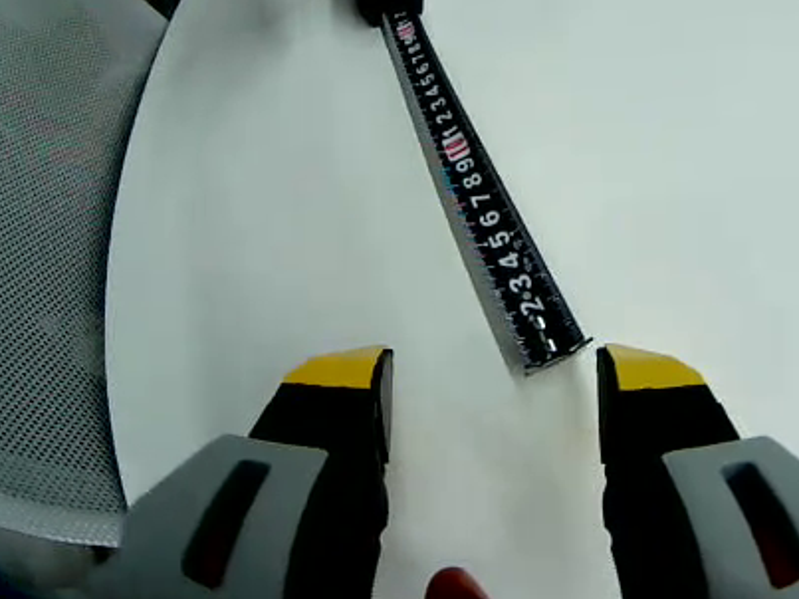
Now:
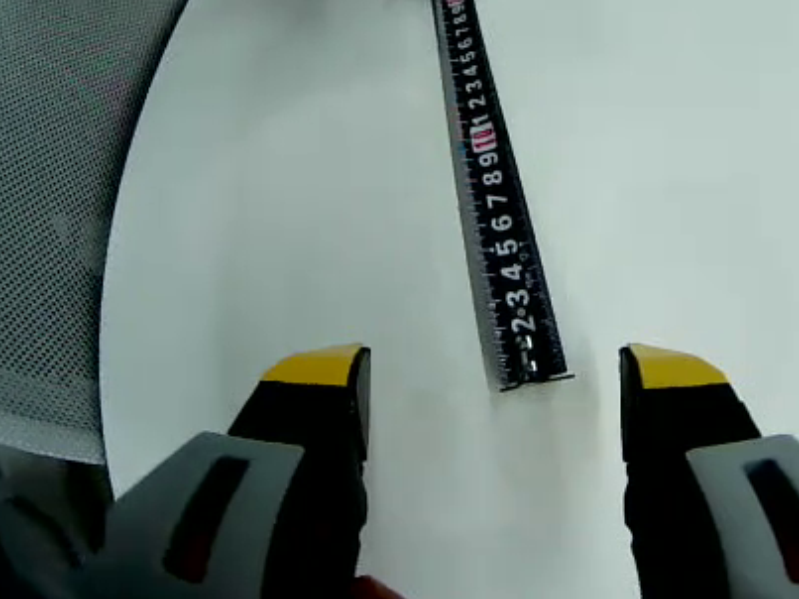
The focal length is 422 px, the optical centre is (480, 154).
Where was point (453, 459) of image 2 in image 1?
[490, 460]
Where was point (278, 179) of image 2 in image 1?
[265, 221]
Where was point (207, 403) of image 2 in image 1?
hidden
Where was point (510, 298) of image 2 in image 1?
[513, 284]
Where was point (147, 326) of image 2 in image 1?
[153, 388]
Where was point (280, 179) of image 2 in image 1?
[267, 221]
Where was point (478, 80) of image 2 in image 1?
[442, 98]
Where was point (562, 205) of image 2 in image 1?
[542, 195]
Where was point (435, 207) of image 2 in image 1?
[422, 219]
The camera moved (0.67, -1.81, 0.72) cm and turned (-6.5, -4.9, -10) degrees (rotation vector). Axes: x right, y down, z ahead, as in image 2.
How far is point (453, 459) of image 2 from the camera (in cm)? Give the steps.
Match in image 1: (490, 460)
Lens distortion: too large to triangulate
Depth ≈ 12.7 cm
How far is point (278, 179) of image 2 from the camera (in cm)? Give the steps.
Match in image 1: (265, 221)
Lens distortion: too large to triangulate
Depth ≈ 18.7 cm
